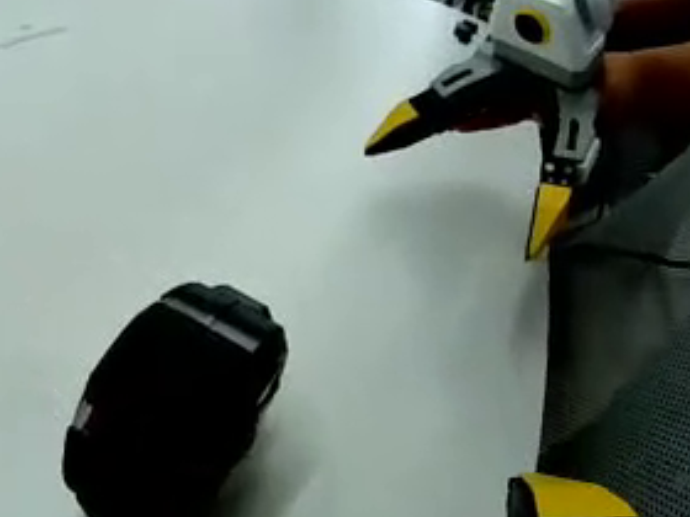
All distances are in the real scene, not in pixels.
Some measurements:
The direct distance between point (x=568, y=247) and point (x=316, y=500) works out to 33 centimetres.
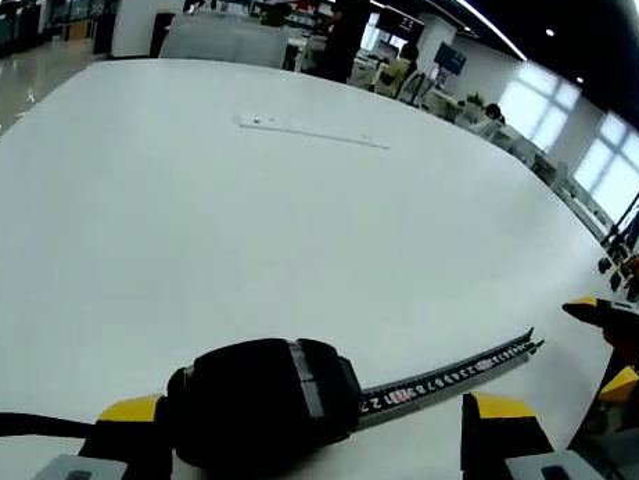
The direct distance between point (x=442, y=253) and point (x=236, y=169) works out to 27 centimetres.
